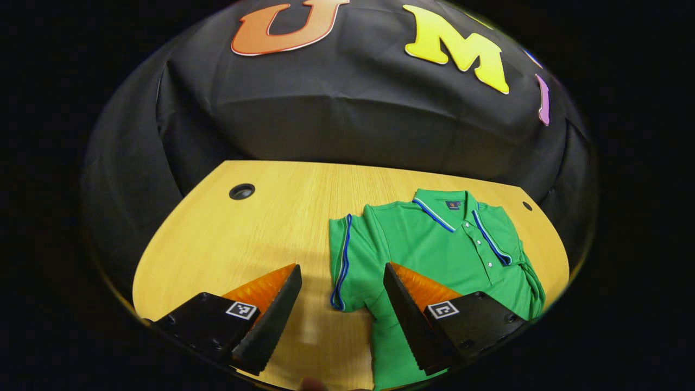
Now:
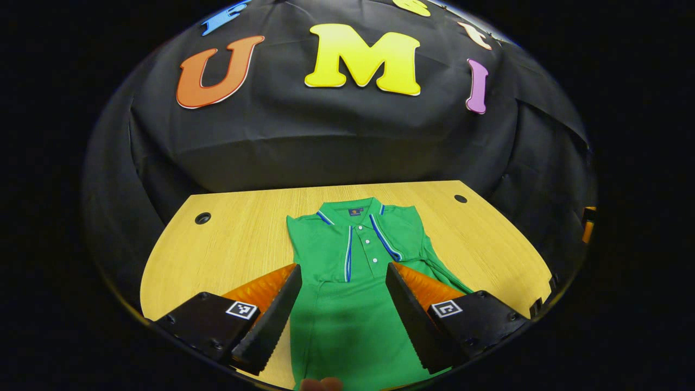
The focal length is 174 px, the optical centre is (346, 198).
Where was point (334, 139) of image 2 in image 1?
[431, 117]
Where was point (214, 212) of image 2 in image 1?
[260, 184]
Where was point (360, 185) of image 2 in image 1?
[444, 176]
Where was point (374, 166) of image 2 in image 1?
[462, 157]
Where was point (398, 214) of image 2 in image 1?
[491, 213]
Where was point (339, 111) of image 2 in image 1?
[440, 88]
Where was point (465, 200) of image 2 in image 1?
[530, 208]
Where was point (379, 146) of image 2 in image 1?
[471, 136]
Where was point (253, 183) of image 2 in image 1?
[318, 154]
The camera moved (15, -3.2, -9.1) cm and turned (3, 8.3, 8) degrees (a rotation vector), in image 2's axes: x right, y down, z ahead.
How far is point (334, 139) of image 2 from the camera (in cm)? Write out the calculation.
In image 1: (431, 117)
Lens distortion: too large to triangulate
Estimated depth ~ 45.3 cm
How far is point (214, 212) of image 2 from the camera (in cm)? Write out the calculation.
In image 1: (260, 184)
Lens distortion: too large to triangulate
Estimated depth ~ 37.7 cm
